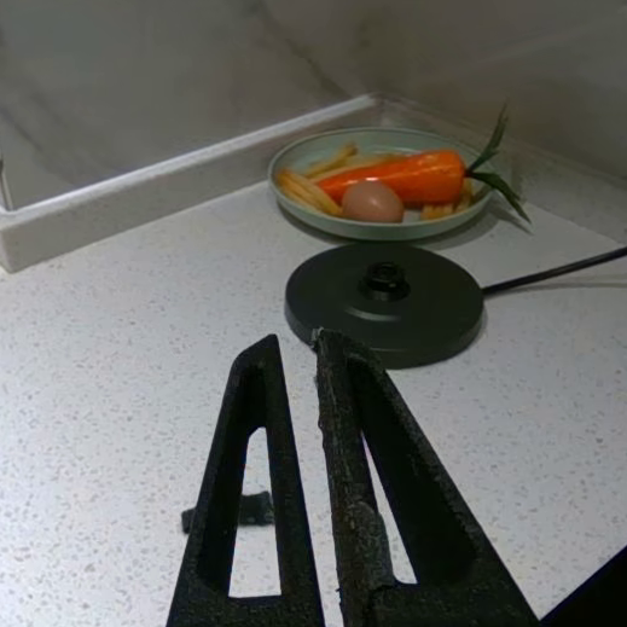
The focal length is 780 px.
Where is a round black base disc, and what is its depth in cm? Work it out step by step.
Position in the image: (388, 294)
Endpoints: (292, 274), (478, 331)
Apparent size = sqrt((478 - 292)^2 + (331 - 274)^2) = 195 px
Real size: about 13.9 cm
Depth = focal length * real size / apparent size = 780 * 13.9 / 195 = 55.6 cm
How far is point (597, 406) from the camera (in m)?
0.472
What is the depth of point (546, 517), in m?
0.408
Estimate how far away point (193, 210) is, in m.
0.681
